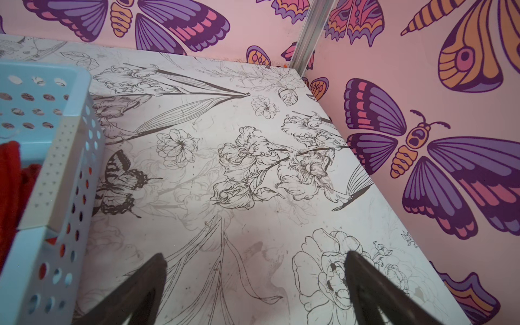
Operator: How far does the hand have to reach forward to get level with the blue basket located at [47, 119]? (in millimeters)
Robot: 120 millimeters
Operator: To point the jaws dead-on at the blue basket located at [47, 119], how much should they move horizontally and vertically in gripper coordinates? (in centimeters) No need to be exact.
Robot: left 21 centimeters, up 4 centimeters
